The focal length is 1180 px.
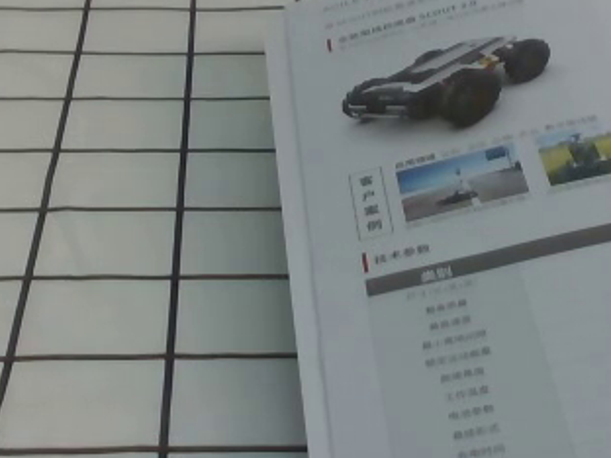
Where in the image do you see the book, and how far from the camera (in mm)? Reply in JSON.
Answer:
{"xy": [566, 286], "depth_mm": 326}

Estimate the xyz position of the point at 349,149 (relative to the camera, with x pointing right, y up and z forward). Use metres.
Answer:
(0.015, 0.027, 0.405)

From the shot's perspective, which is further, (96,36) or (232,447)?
(96,36)

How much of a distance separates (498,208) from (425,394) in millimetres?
73

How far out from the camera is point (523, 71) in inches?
16.21

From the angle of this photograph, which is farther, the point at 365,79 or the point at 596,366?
the point at 365,79

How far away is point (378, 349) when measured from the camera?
0.332 m

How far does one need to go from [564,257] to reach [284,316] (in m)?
0.097

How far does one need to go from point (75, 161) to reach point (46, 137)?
0.072ft

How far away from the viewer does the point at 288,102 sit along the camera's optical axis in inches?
17.43

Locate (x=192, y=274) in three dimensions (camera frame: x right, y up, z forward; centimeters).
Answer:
(-3.9, -1.6, 40.3)

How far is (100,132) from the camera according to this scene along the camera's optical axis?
0.478 metres

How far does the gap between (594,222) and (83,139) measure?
8.58 inches

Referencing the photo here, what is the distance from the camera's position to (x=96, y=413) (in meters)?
0.349

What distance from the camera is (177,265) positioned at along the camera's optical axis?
407mm

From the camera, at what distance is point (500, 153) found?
1.243 feet

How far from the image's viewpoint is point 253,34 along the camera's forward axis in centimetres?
54.5
